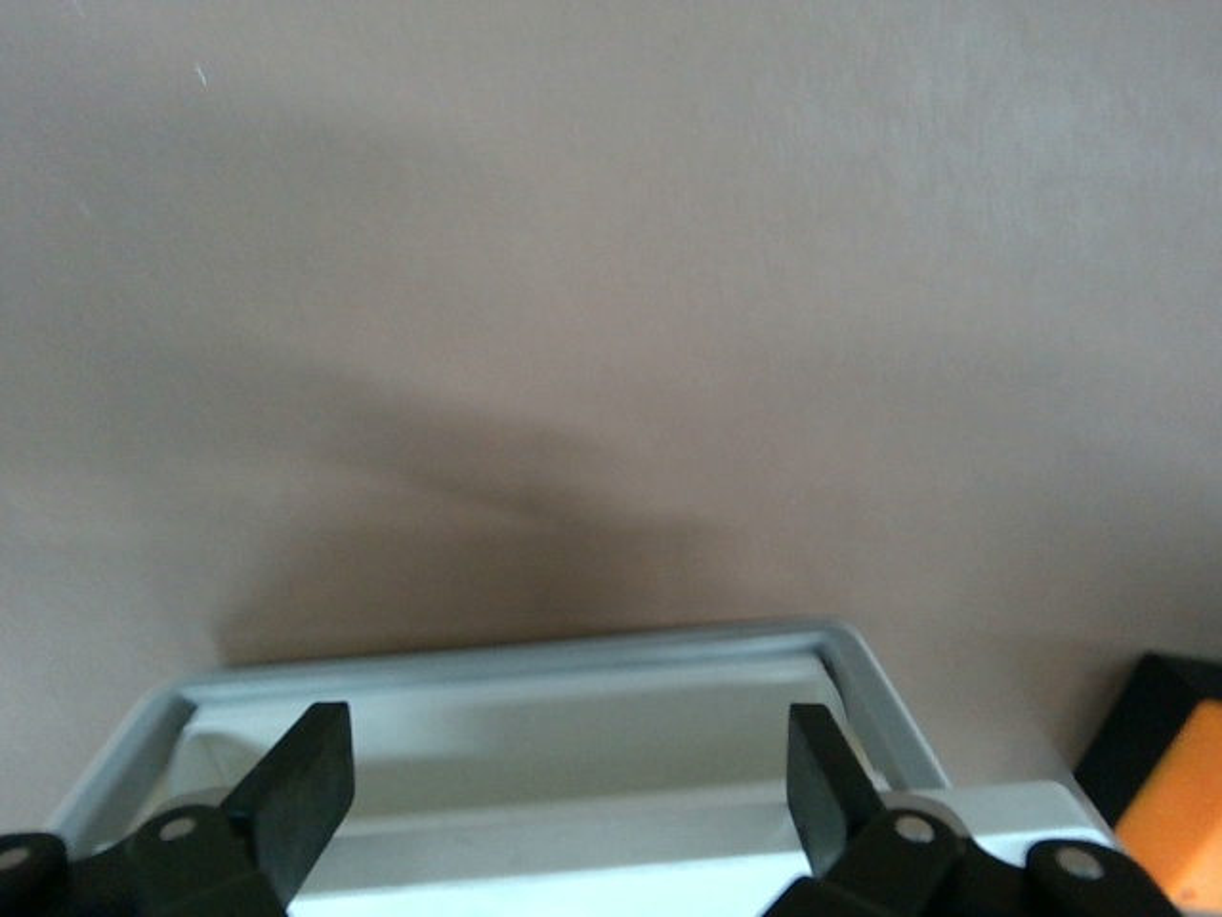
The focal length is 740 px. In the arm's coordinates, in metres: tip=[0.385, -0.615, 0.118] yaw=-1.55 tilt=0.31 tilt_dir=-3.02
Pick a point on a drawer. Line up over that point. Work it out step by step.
Drawer: at (518, 734)
Where the gripper would land: (578, 503)
Error right in the picture: about -0.027 m
Error up in the picture: about -0.091 m
Picture right, in the arm's axes = (cos(yaw), sin(yaw)) = (cos(-1.55), sin(-1.55)) = (0.021, -1.000)
Picture up, in the arm's axes = (-sin(yaw), cos(yaw)) = (1.000, 0.021)
Move = error right * picture right + error up * picture up = -0.027 * (0.021, -1.000) + (-0.091) * (1.000, 0.021) = (-0.092, 0.025) m
Target = tip + move = (0.385, -0.615) + (-0.092, 0.025) = (0.293, -0.590) m
Length of the move = sqrt((-0.092)^2 + 0.025^2) = 0.095 m
Lined up before the move (within 0.02 m)? 0.095 >= 0.02, so no
